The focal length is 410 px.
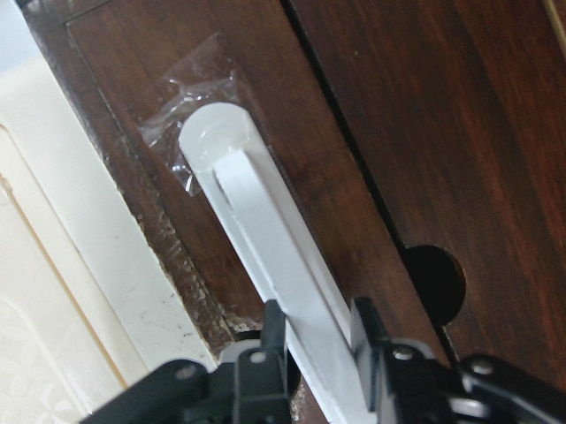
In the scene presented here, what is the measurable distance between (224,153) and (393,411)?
0.319 ft

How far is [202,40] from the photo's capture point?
0.516ft

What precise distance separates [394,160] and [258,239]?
0.07 metres

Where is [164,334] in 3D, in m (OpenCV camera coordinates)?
(-0.052, 0.052, 0.172)

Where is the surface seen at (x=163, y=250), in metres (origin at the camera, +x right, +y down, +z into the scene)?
(-0.050, 0.016, 0.162)

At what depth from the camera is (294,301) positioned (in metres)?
0.14

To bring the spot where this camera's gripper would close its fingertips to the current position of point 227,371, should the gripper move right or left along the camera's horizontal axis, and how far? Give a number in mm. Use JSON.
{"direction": "left", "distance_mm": 28}

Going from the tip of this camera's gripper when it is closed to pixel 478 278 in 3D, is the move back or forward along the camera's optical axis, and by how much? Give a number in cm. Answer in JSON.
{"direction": "forward", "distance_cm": 2.0}

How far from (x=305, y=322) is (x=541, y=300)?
11.6 centimetres

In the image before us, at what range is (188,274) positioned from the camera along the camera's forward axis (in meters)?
0.16

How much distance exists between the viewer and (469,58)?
0.17m

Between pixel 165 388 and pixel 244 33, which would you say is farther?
pixel 244 33

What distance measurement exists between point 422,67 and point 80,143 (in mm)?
139

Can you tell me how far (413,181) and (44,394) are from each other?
0.585ft

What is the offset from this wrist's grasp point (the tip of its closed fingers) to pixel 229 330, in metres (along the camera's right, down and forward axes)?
(-0.036, 0.010, 0.008)

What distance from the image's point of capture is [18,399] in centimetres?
17.2

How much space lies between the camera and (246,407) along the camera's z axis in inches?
3.21

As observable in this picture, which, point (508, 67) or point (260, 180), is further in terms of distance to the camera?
point (508, 67)

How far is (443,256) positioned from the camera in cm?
17.6

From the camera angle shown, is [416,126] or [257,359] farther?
[416,126]

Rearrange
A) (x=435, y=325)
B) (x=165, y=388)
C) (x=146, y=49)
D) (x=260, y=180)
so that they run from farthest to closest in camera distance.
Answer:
(x=435, y=325)
(x=146, y=49)
(x=260, y=180)
(x=165, y=388)

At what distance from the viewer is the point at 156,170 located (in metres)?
0.16

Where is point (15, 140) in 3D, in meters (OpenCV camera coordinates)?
(-0.107, -0.027, 0.160)

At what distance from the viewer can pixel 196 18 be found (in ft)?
0.51

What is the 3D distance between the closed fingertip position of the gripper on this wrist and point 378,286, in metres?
0.03

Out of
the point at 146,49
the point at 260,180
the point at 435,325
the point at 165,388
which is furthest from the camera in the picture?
the point at 435,325

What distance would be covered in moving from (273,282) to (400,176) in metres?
0.07
